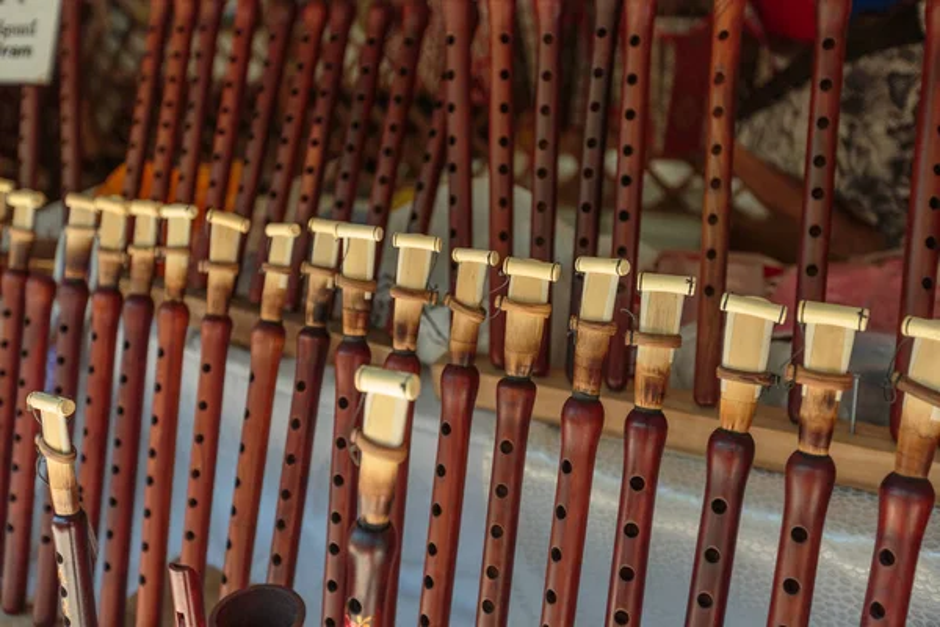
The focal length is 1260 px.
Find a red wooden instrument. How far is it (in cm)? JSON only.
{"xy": [259, 411], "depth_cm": 118.4}
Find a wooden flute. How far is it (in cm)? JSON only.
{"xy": [408, 356], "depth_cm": 105.7}
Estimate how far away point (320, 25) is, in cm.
132.5
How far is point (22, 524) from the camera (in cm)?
130.5
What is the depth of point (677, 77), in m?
1.42
